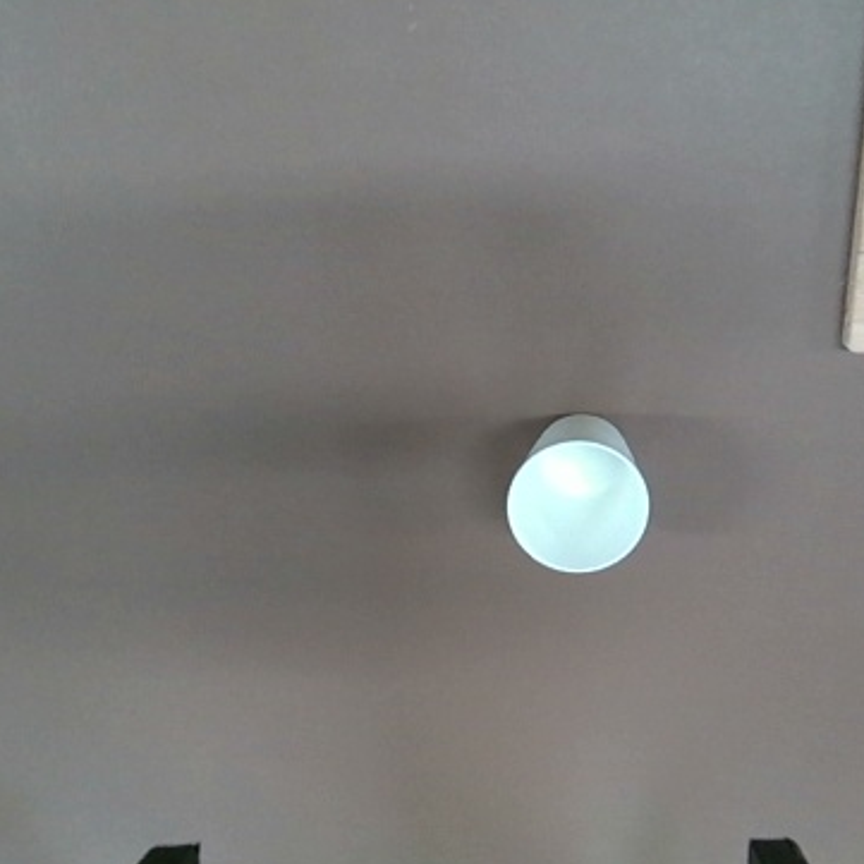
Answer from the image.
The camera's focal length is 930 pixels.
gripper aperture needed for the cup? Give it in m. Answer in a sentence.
The width across the cup works out to 0.079 metres.
